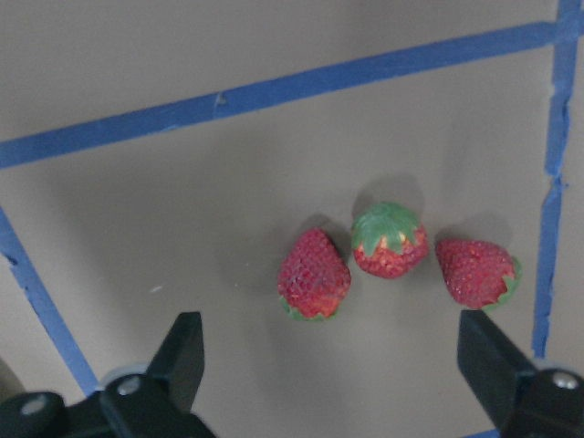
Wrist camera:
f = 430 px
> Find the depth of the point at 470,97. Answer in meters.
The depth is 0.174 meters.
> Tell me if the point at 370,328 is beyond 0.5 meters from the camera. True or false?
False.
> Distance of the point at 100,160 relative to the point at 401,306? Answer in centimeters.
roughly 15.4 centimeters
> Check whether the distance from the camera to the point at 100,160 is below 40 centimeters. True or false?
True.
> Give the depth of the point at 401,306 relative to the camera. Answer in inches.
The point at 401,306 sits about 8.5 inches away.
